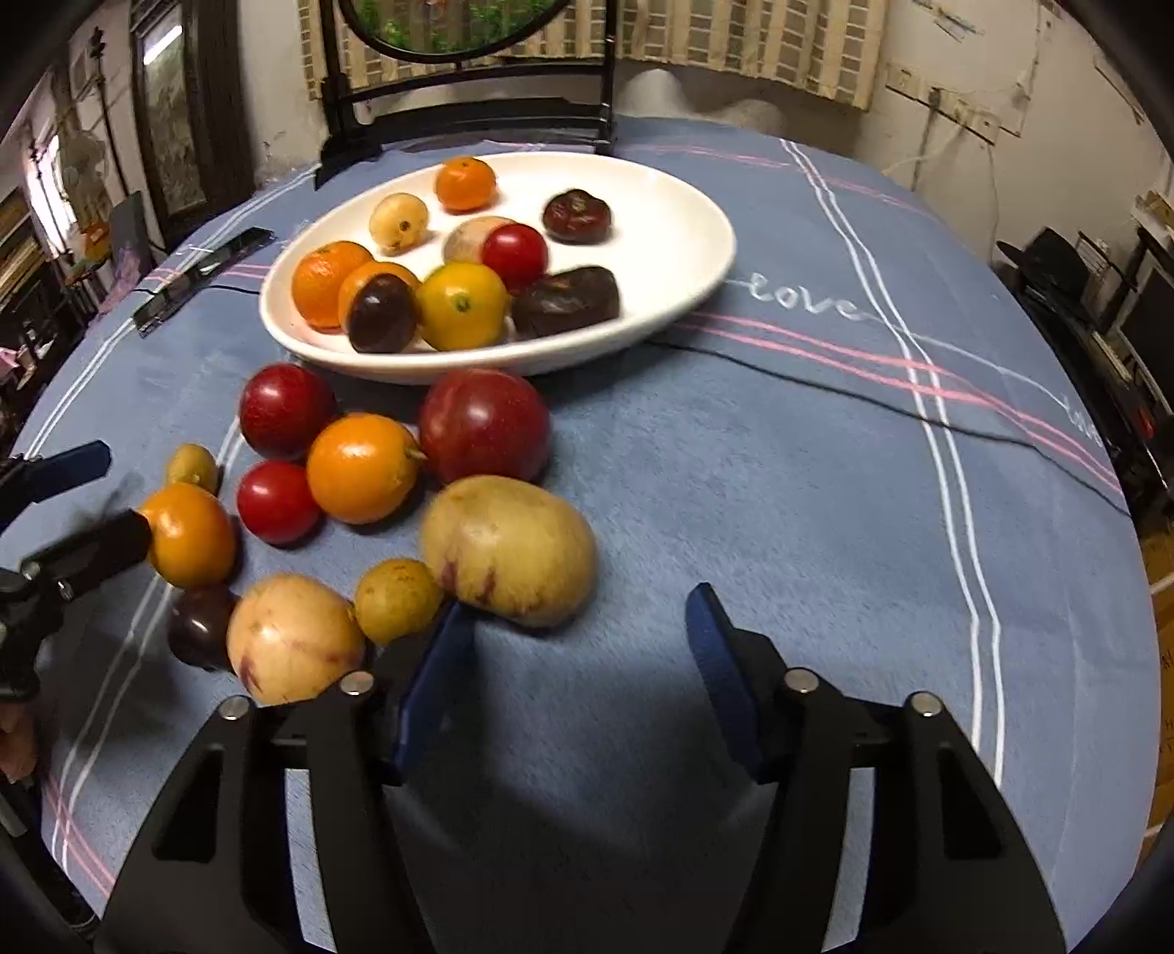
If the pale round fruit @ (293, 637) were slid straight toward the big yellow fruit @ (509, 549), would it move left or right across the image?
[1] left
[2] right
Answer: 2
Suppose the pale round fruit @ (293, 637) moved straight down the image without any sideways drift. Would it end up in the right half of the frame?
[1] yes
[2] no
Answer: 2
